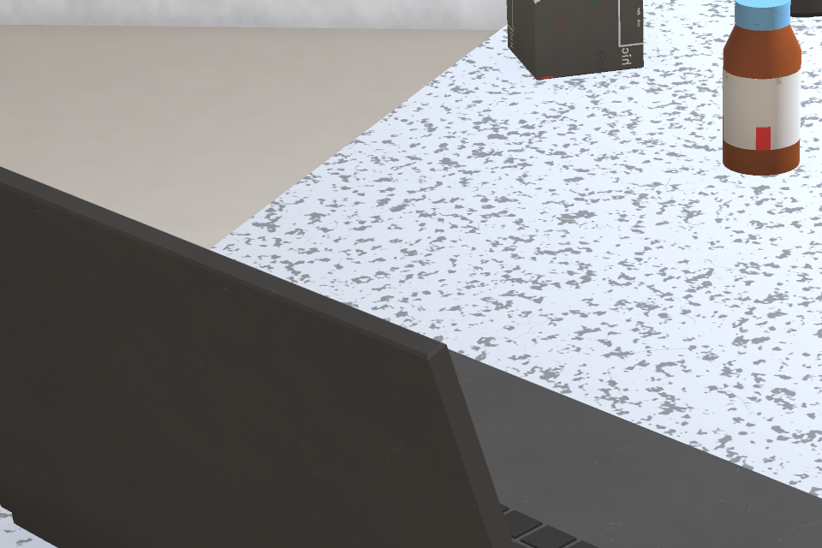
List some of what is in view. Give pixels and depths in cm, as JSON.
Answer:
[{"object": "bottle", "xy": [761, 90], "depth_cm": 142.5}]

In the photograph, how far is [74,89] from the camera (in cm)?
381.9

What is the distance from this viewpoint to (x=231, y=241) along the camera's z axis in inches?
54.80

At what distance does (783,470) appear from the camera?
1.129 meters

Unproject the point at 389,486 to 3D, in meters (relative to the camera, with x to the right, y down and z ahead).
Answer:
(-0.007, 0.068, 0.835)

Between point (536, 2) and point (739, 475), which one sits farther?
point (536, 2)

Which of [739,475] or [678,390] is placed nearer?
[739,475]

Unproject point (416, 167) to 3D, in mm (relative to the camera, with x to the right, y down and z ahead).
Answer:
(3, -60, 1479)

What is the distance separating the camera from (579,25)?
159.8 cm

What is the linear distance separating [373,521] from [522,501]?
0.238 meters

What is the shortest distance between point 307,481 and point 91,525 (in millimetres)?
199

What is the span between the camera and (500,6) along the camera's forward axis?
13.026 ft

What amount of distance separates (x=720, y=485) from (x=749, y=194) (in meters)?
0.355

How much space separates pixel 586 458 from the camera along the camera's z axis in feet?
3.680

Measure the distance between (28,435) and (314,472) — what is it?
0.208 metres

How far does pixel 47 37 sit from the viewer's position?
4049 mm

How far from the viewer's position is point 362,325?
0.786 metres

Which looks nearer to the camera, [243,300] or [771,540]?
[243,300]
